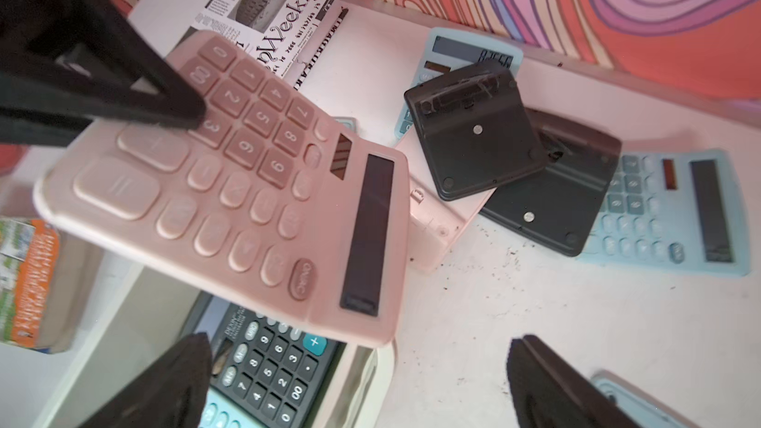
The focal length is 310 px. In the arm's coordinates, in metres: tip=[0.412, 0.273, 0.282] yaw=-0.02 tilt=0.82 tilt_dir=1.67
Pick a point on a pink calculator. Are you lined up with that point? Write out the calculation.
Pink calculator: pixel (234, 189)
Where the gripper would land if lowered vertically: (381, 335)
Error right in the picture ≈ -0.060 m
Error up in the picture ≈ 0.056 m
Picture right, in the arm's axes = (cos(yaw), sin(yaw)) = (cos(-0.02), sin(-0.02)) = (1.000, -0.020)
Picture up, in the arm's axes = (-sin(yaw), cos(yaw)) = (0.020, 1.000)
Move = error right × picture right + error up × picture up = -0.060 × (1.000, -0.020) + 0.056 × (0.020, 1.000) = (-0.059, 0.057) m
Goal = tip + move = (0.412, 0.273) + (-0.059, 0.057) = (0.353, 0.330) m
Distance to move = √((-0.059)² + 0.057²) = 0.082 m
Lined up (within 0.02 m)? 0.082 ≥ 0.02, so no
